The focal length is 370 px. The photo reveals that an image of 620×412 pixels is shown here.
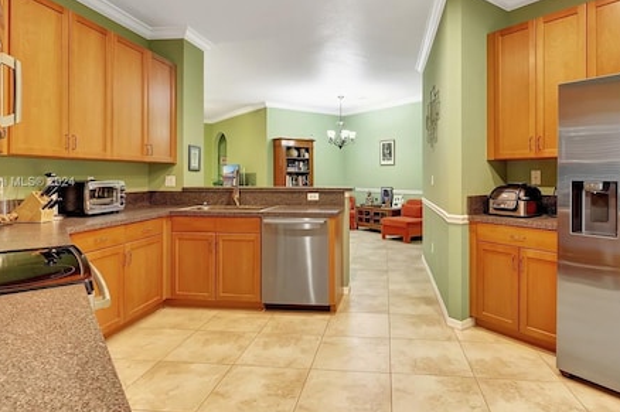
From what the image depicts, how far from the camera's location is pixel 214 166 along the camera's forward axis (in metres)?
9.68

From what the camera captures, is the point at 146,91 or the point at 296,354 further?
the point at 146,91

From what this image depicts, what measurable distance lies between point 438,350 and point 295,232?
146 cm

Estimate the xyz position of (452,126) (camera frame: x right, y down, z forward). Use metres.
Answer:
(1.16, -0.65, 2.83)

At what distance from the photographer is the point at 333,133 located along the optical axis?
26.0 feet

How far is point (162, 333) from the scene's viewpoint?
3.01 m

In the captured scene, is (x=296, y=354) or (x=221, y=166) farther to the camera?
(x=221, y=166)

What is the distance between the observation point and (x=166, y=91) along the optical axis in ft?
12.3

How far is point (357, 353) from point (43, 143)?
261 cm

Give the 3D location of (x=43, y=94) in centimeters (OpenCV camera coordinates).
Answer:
(-184, -79, 272)

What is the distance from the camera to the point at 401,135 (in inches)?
290

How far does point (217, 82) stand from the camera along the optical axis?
608 centimetres

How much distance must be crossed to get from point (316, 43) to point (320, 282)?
8.94ft

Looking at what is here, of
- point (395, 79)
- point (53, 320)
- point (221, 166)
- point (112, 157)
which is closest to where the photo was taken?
point (53, 320)

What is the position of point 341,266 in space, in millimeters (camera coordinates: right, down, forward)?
(334, 589, 3637)

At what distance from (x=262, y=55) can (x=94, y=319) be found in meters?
4.35

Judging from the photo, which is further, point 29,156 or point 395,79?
point 395,79

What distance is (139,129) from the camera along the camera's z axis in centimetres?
348

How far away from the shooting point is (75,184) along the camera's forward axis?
3.03 m

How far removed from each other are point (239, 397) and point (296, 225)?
1.44m

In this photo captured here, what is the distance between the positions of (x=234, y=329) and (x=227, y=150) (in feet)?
21.4

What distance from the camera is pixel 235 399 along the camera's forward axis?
2077mm

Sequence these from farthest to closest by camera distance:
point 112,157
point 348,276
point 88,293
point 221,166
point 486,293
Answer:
point 221,166 > point 348,276 > point 112,157 > point 486,293 > point 88,293
